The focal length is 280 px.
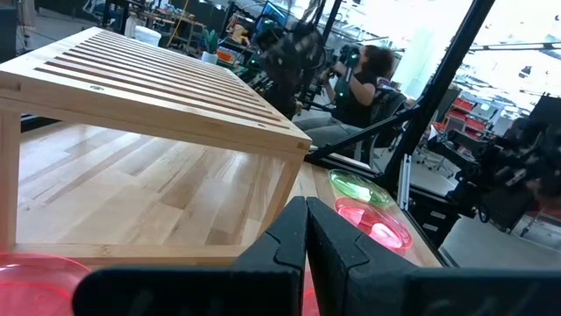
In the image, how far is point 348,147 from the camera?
831mm

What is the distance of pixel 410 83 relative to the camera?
4.766 metres

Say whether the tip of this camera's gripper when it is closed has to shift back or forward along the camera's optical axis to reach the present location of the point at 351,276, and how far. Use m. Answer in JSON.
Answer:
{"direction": "back", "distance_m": 0.052}

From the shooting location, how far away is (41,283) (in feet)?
0.782

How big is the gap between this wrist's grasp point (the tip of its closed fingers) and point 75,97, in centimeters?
19.8

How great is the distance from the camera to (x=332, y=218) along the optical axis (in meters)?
0.084

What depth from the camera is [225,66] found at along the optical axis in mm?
2063

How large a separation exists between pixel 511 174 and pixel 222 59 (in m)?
1.903

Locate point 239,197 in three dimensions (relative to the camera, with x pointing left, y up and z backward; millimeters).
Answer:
(73, -63, -490)

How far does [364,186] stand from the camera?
74.3cm

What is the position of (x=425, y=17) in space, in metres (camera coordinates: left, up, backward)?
(-2.285, 2.264, -4.477)

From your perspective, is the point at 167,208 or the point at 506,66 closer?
the point at 167,208

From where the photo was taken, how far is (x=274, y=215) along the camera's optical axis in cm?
34.0

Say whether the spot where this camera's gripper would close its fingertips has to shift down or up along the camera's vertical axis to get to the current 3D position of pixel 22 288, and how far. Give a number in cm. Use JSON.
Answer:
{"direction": "down", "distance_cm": 8.5}

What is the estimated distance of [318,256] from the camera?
0.081 metres

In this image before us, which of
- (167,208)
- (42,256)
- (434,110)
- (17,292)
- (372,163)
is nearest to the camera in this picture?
(17,292)

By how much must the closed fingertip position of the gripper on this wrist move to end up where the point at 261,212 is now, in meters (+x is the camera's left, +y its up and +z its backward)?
(0.044, -0.067, -0.358)

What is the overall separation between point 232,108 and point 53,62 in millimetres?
160

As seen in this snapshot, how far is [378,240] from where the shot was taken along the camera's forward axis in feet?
1.672

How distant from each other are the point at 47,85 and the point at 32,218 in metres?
0.184

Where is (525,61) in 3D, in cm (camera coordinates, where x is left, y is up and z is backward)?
(-368.5, 150.0, -424.9)

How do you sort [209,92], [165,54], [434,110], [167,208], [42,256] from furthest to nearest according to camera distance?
[434,110]
[165,54]
[167,208]
[209,92]
[42,256]

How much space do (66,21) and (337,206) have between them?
6544 mm

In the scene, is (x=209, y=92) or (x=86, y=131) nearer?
(x=209, y=92)

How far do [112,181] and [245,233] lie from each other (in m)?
0.207

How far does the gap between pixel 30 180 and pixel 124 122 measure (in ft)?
0.760
